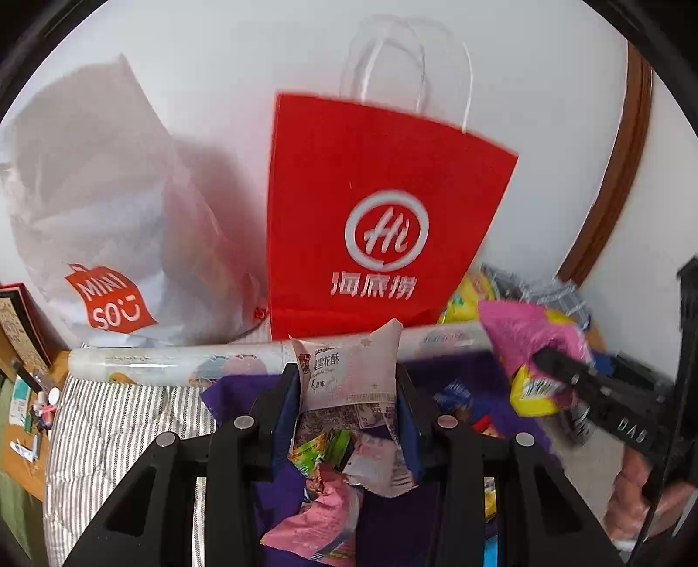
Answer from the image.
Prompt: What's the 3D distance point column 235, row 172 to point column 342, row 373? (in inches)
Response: roughly 10.7 in

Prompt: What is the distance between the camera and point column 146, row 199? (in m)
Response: roughly 0.148 m

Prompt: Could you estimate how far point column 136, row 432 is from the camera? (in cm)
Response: roughly 19.0 cm

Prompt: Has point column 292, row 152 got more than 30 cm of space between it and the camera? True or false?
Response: false

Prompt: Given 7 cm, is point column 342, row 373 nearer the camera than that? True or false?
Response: false

